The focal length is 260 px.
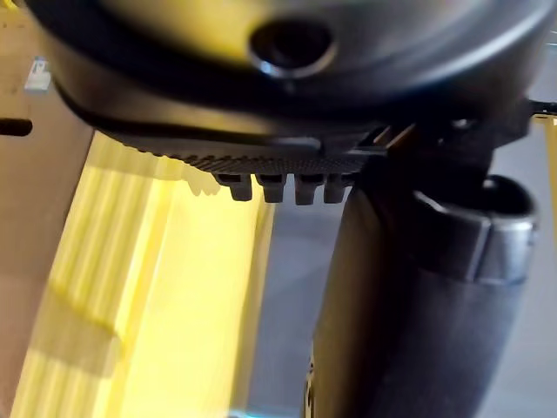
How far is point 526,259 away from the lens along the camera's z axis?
46mm

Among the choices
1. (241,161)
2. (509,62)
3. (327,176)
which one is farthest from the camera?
(327,176)

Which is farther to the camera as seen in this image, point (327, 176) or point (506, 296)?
point (327, 176)

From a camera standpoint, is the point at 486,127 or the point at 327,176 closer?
the point at 486,127

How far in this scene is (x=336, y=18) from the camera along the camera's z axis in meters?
0.038

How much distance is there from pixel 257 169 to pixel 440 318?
0.064 m

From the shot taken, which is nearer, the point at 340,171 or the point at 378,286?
the point at 378,286

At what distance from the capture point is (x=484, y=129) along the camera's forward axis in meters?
0.051

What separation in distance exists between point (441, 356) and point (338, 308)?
2.3cm

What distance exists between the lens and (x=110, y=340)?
11.4 cm

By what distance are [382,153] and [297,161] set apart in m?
0.022

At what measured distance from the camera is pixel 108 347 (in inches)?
4.46

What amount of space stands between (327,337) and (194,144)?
60 millimetres

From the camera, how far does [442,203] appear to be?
1.79 inches

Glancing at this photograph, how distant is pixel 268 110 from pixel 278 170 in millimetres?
38

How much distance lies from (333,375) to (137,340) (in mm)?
99

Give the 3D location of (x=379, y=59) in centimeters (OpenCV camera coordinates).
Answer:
(1.4, -2.6, 4.2)

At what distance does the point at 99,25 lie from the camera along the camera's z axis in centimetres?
3.9

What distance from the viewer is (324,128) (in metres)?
0.051

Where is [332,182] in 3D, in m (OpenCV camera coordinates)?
(0.018, -0.017, 0.110)

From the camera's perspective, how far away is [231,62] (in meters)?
0.043

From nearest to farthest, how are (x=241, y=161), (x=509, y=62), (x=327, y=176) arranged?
(x=509, y=62) → (x=241, y=161) → (x=327, y=176)

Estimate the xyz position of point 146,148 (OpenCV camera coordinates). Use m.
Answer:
(-0.035, -0.018, 0.063)
